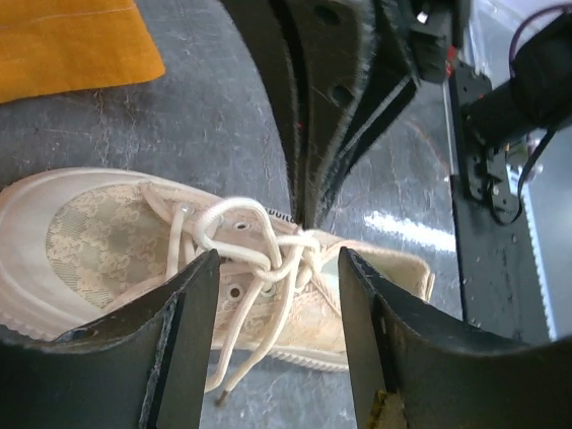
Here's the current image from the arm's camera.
[request] As seen in the photo, which lies farther from the camera: the spot at pixel (37, 167) or the spot at pixel (294, 182)?
[reply] The spot at pixel (37, 167)
[request] How much more distant from the viewpoint is the spot at pixel (9, 151) than the spot at pixel (135, 319)?
[reply] Approximately 145 millimeters
[request] depth of the spot at pixel (213, 166)
[reply] Approximately 289 millimeters
[request] Which is more close to camera, the spot at pixel (467, 182) or the spot at pixel (130, 128)?
[reply] The spot at pixel (130, 128)
[request] Any idea how far the spot at pixel (294, 182) is from the spot at pixel (213, 166)?
[reply] Approximately 133 millimeters
